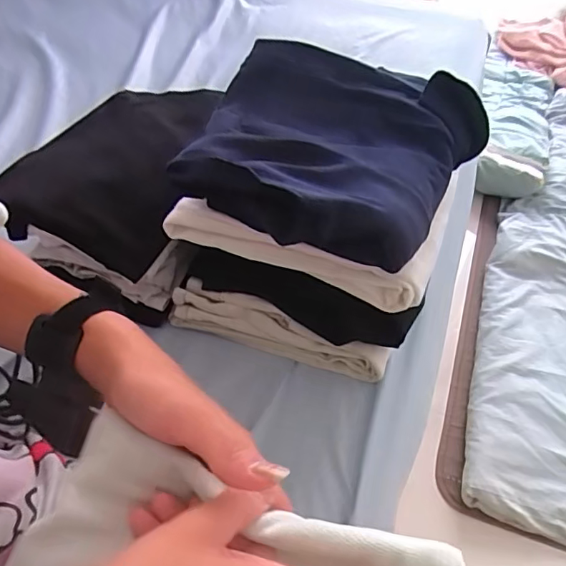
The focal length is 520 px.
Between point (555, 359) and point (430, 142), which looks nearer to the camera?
point (430, 142)

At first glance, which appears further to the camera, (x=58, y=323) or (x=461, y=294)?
(x=461, y=294)

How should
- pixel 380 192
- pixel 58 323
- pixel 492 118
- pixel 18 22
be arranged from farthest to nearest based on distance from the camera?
pixel 492 118 > pixel 18 22 > pixel 380 192 > pixel 58 323

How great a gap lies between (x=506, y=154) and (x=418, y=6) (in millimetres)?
467

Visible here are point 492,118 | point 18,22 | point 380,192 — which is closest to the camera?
point 380,192

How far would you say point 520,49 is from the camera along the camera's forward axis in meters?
1.95

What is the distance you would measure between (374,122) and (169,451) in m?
0.37

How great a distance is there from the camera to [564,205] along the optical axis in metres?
1.37

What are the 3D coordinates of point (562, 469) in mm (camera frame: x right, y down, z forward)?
(517, 345, 933)

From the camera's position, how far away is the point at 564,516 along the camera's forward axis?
35.01 inches

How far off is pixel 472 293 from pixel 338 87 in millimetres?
833

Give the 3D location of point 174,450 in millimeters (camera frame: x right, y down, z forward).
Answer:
(-62, 96, 296)

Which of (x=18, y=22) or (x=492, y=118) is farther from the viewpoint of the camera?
(x=492, y=118)

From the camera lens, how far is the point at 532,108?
1607 millimetres

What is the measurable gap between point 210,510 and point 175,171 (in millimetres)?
285

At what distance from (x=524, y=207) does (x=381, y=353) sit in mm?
1071

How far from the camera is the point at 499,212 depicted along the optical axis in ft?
4.54

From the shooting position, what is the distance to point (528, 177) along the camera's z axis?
1.34 m

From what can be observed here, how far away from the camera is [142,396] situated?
288 mm

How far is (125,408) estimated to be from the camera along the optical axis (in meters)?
0.30

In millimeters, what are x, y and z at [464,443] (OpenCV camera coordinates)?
(344, 304, 962)

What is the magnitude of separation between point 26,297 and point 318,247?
0.762 ft

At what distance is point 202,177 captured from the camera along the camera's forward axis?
427mm
